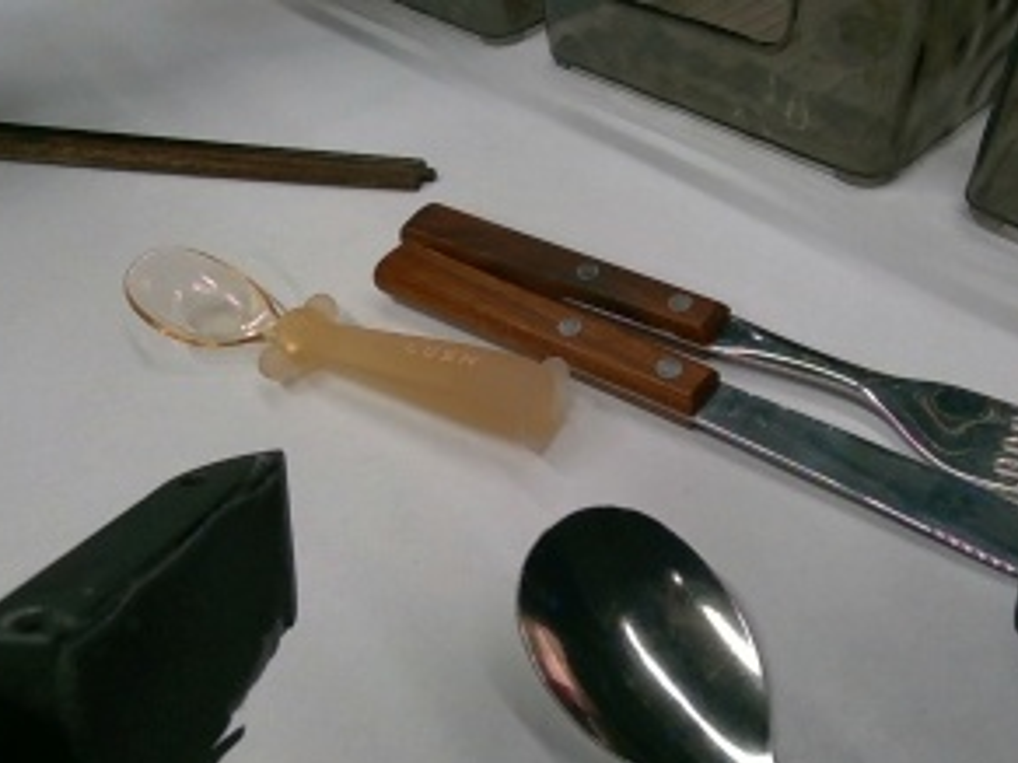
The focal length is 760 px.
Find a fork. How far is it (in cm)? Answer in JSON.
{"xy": [988, 439], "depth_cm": 15.4}
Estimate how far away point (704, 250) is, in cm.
20.7
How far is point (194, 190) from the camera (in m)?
0.263
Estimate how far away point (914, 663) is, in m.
0.129
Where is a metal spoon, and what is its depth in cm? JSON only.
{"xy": [641, 649], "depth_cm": 12.3}
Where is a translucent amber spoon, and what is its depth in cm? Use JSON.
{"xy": [491, 390], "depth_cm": 16.8}
